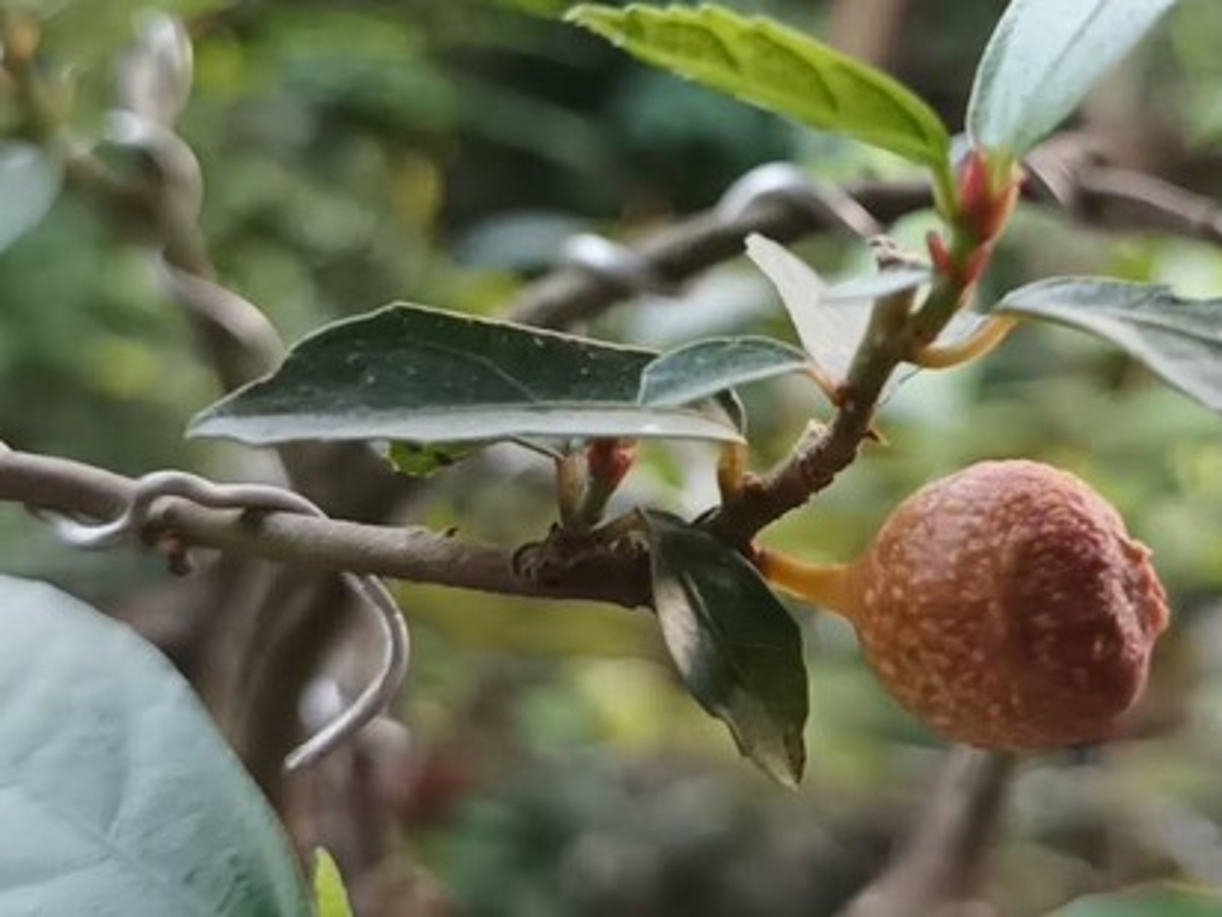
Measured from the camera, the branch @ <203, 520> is 163mm away.
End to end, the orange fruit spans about 21mm.
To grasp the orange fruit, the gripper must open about 15mm.
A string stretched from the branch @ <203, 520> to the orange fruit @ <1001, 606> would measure 46mm.
